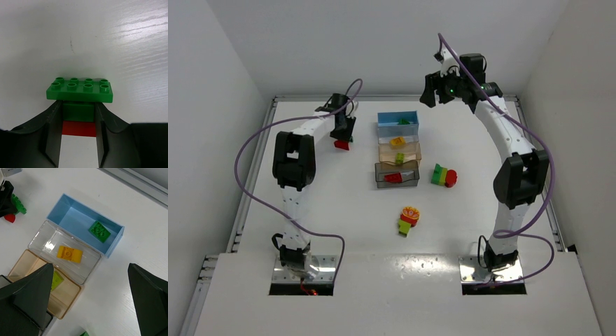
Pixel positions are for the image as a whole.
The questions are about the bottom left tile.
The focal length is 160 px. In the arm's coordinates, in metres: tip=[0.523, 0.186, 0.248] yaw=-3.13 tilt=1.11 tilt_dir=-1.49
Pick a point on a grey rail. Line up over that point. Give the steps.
Grey rail: at (156, 189)
Going straight down, the gripper lands at: (105, 277)
Offset right in the picture: about 0.149 m
Offset up in the picture: about 0.241 m
Picture right, in the arm's axes = (cos(yaw), sin(yaw)) = (cos(-3.13), sin(-3.13)) = (-1.000, -0.012)
Picture up, in the arm's axes = (-sin(yaw), cos(yaw)) = (0.012, -1.000)
Move = offset right * picture right + offset up * picture up = 0.149 * (-1.000, -0.012) + 0.241 * (0.012, -1.000) = (-0.146, -0.243) m
New position = tip + move = (0.523, 0.186) + (-0.146, -0.243) = (0.377, -0.057) m
Length of the move = sqrt((-0.146)^2 + (-0.243)^2) = 0.283 m
Already lined up (within 0.02 m)? 0.283 >= 0.02, so no
